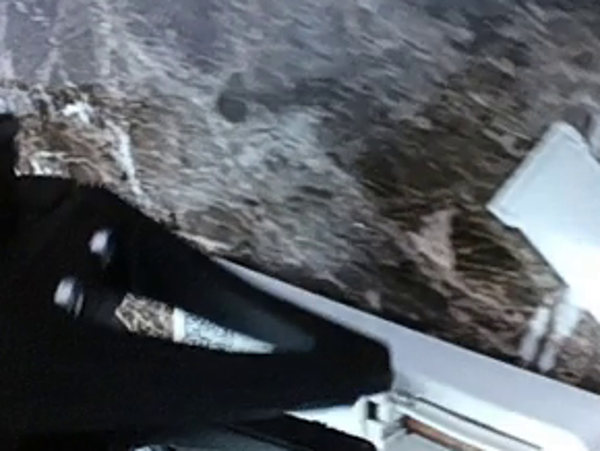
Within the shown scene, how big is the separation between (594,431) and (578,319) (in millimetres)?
26

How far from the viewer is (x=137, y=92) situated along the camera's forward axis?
0.26 metres

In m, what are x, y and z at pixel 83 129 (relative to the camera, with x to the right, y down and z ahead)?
(-0.097, -0.043, 0.307)

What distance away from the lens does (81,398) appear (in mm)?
113

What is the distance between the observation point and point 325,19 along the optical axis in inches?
7.17

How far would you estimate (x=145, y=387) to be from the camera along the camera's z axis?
0.12 metres

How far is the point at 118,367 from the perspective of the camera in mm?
113

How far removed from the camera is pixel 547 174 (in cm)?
14.1

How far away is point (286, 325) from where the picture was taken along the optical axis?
14.4 cm

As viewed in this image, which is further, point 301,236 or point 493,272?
point 301,236

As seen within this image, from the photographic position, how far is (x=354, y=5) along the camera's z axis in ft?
0.57

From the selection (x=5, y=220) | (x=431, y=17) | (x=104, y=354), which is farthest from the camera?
(x=431, y=17)

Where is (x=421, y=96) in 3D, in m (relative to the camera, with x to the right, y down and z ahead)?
(0.028, -0.031, 0.164)

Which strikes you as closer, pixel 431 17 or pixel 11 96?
pixel 431 17

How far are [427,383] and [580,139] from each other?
6.4 cm

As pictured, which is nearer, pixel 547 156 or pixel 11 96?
pixel 547 156

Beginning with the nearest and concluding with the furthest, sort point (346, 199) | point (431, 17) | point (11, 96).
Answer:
point (431, 17), point (346, 199), point (11, 96)

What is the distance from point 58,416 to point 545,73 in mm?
114

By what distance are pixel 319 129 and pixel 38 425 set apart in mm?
111

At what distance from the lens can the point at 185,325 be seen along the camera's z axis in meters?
0.27

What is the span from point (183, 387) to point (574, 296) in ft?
0.27

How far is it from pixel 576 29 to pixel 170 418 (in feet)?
0.35

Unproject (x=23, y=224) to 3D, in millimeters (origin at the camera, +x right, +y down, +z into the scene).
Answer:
(-58, 0, 142)
